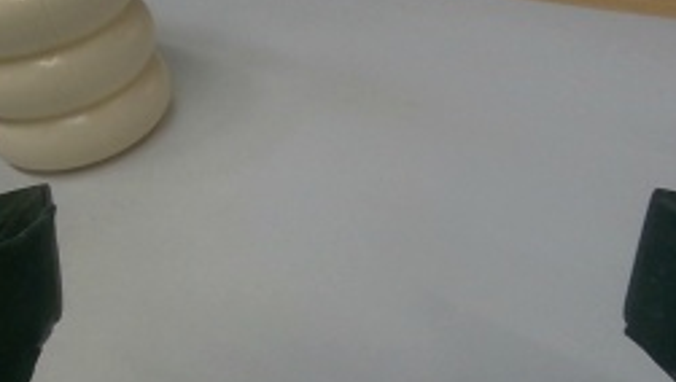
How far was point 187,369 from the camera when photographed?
7.83 inches

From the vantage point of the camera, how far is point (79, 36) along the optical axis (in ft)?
0.81

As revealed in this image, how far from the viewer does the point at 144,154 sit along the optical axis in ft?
0.96

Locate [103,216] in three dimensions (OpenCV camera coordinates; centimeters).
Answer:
(-10.8, 1.2, 26.0)

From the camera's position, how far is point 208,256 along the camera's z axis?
23.8 cm

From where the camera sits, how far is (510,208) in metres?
0.25

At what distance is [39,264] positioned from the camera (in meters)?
0.08

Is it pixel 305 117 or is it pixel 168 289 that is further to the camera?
pixel 305 117

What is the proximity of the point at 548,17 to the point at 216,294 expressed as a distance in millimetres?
265

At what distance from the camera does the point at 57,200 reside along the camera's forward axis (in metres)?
0.27

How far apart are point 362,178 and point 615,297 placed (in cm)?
10.9

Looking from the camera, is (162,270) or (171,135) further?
(171,135)

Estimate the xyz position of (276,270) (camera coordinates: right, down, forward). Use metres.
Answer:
(-0.025, 0.031, 0.230)

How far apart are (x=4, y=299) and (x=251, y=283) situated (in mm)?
158

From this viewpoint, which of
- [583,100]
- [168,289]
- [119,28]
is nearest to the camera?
[168,289]

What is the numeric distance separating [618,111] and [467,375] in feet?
0.54

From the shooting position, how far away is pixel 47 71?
0.806 feet
